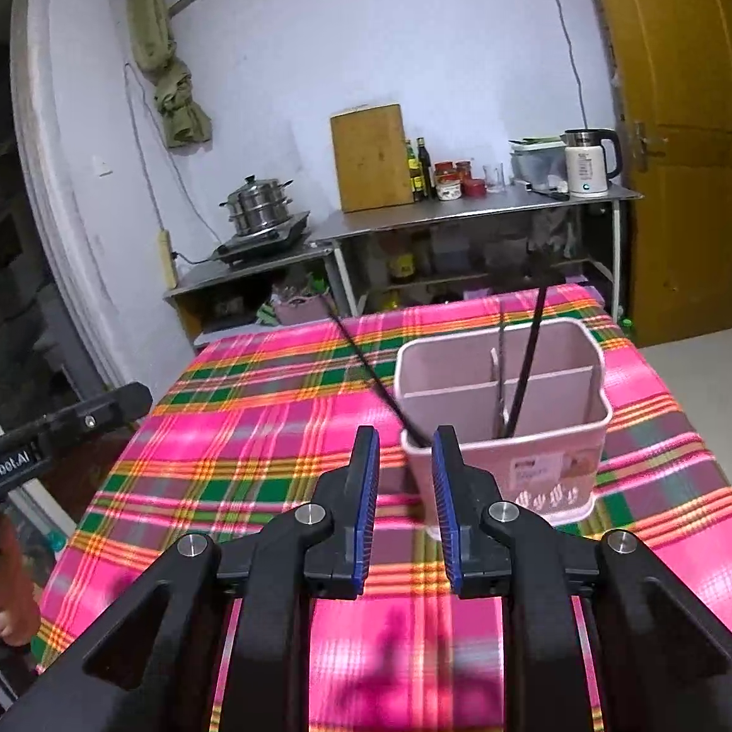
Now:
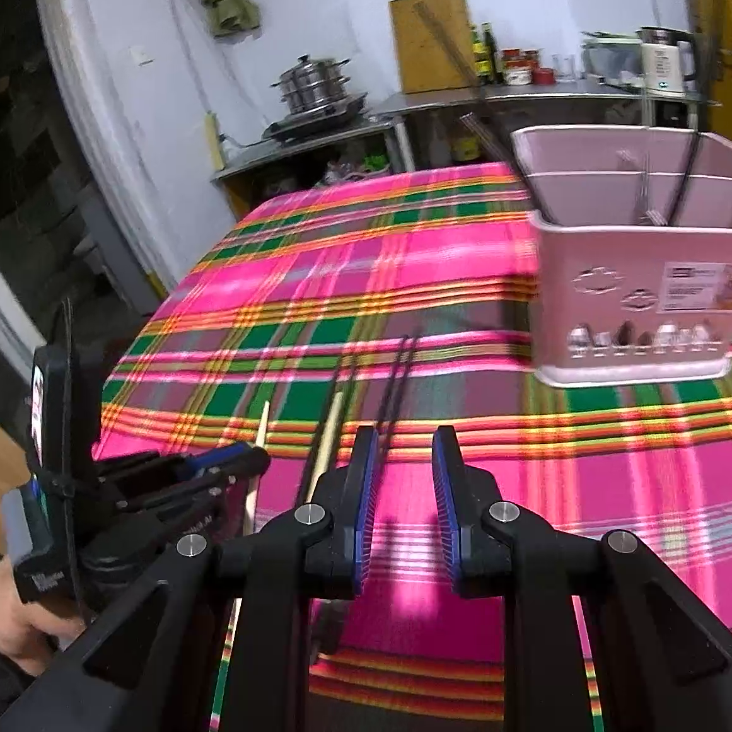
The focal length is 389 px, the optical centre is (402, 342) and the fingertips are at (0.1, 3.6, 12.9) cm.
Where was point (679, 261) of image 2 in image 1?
[522, 457]
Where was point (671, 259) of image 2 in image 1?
[515, 456]
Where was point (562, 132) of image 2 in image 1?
[436, 338]
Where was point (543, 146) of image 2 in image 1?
[419, 359]
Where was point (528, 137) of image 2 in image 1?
[406, 353]
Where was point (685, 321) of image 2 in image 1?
[538, 490]
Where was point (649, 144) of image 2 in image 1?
[508, 345]
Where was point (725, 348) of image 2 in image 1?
[583, 498]
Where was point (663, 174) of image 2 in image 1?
[513, 381]
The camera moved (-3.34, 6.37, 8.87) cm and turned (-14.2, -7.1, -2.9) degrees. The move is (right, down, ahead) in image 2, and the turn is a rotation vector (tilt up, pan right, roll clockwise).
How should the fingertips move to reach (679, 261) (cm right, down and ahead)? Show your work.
Match in image 1: (522, 457)
Lens distortion: too large to triangulate
Estimated depth ≈ 15.9 cm
Right of the camera ≈ 14.2 cm
Down from the camera ≈ -4.2 cm
Offset = (right, down, depth) − fingertips = (14.2, -4.2, 15.9) − (0.1, 3.6, 12.9) = (14.1, -7.8, 3.0) cm
Would closing now pinch that exact spot? no
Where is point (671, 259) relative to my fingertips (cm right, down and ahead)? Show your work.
Match in image 1: (515, 456)
Lens distortion: too large to triangulate
Estimated depth ≈ 16.0 cm
Right of the camera ≈ 13.7 cm
Down from the camera ≈ -4.3 cm
Offset = (right, down, depth) − fingertips = (13.7, -4.3, 16.0) − (0.1, 3.6, 12.9) = (13.6, -7.9, 3.1) cm
Would closing now pinch that exact spot? no
